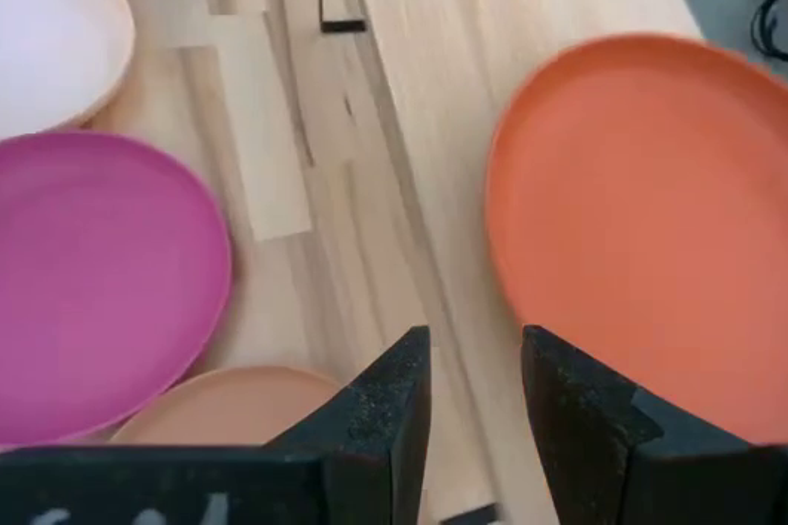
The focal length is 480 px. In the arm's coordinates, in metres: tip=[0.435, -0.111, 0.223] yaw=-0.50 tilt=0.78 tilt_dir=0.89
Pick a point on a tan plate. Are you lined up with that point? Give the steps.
Tan plate: at (48, 37)
Where the gripper would land if it went straight down: (390, 425)
Offset right in the image ≈ -0.272 m
Offset up in the image ≈ 0.271 m
Image right, in the arm's axes = (cos(yaw), sin(yaw)) = (cos(-0.50), sin(-0.50)) = (0.878, -0.479)
Image up, in the arm's axes = (-sin(yaw), cos(yaw)) = (0.479, 0.878)
Move = offset right × image right + offset up × image up = -0.272 × (0.878, -0.479) + 0.271 × (0.479, 0.878) = (-0.109, 0.368) m
Target = tip + move = (0.435, -0.111) + (-0.109, 0.368) = (0.326, 0.257) m
Length of the move = √((-0.109)² + 0.368²) = 0.384 m
Lined up (within 0.02 m)? 0.384 ≥ 0.02, so no
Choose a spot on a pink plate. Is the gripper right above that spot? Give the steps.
Pink plate: at (98, 249)
Where the gripper would land if it went straight down: (390, 425)
Offset right in the image ≈ -0.199 m
Offset up in the image ≈ 0.106 m
Image right, in the arm's axes = (cos(yaw), sin(yaw)) = (cos(-0.50), sin(-0.50)) = (0.878, -0.479)
Image up, in the arm's axes = (-sin(yaw), cos(yaw)) = (0.479, 0.878)
Move = offset right × image right + offset up × image up = -0.199 × (0.878, -0.479) + 0.106 × (0.479, 0.878) = (-0.124, 0.188) m
Target = tip + move = (0.435, -0.111) + (-0.124, 0.188) = (0.311, 0.077) m
Length of the move = √((-0.124)² + 0.188²) = 0.225 m
Lined up (within 0.02 m)? 0.225 ≥ 0.02, so no
